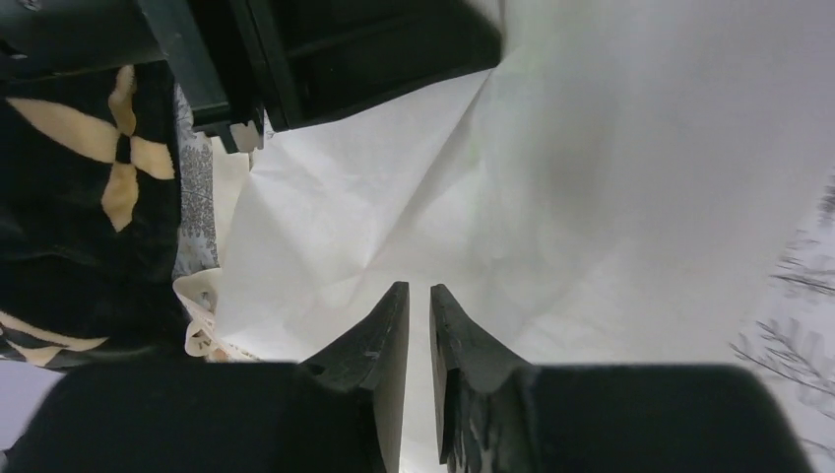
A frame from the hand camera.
the paper seen at column 584, row 184 left-right relation to gripper ... right
the black flower-print blanket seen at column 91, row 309 offset left or right of the jaws ... 27.5 centimeters left
forward distance from the fingertips along the gripper's pointing direction to the black flower-print blanket ... 10.0 centimeters
the paper seen at column 584, row 184 offset from the fingertips along pointing direction ... 4.4 centimeters
